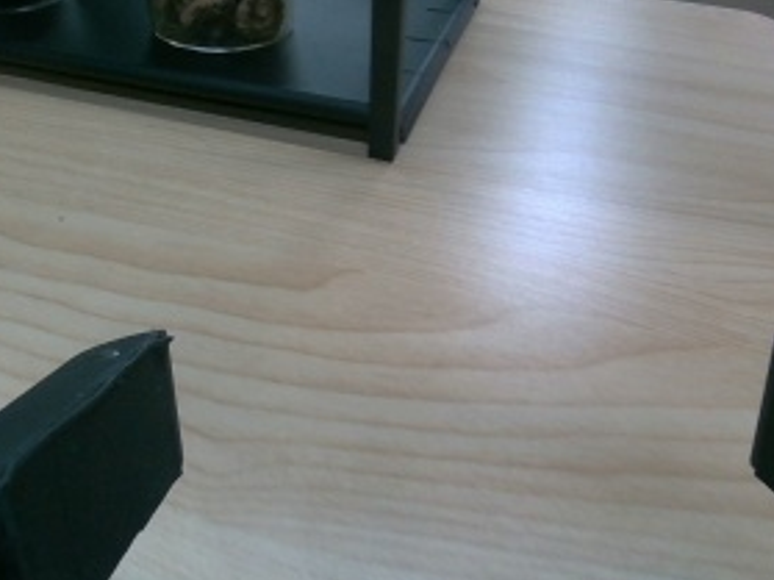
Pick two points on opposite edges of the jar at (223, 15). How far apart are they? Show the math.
Real size ≈ 6.1 cm
Opposite edges: (151, 15), (289, 15)
Size in the image = 289 - 151 = 138 px
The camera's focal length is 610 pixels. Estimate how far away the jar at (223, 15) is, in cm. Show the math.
Depth = focal length * real size / size in the image = 610 * 6.1 / 138 = 27.0 cm
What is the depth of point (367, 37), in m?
0.290
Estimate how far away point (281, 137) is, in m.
0.235
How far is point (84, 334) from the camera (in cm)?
15.7
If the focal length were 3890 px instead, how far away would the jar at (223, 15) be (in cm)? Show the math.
Depth = focal length * real size / size in the image = 3890 * 6.1 / 138 = 171.9 cm
